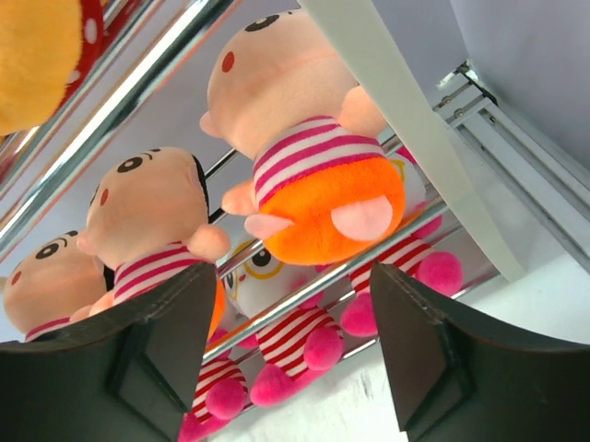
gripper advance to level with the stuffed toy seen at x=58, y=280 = 8.2 centimeters
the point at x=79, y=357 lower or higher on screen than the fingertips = lower
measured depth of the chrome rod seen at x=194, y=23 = 10.0 centimeters
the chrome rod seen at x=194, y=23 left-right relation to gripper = left
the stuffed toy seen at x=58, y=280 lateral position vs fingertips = left by 20.4 centimeters
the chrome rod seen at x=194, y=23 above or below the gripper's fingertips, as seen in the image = above
